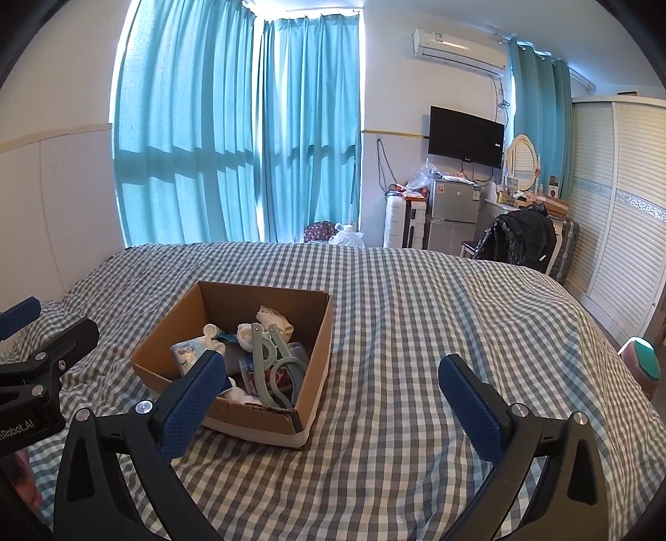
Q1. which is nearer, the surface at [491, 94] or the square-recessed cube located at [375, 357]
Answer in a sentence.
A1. I can't find the square-recessed cube in this picture.

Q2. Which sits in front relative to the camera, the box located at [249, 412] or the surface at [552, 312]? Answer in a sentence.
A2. The box located at [249, 412] is closer.

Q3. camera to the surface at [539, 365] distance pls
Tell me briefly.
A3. Close to 28.5 cm.

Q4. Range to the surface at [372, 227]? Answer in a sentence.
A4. Its depth is about 228.4 cm.

